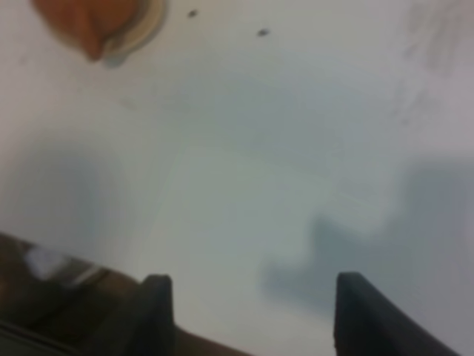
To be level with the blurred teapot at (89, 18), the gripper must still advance 0.271 m.
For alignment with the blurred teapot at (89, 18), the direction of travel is left.
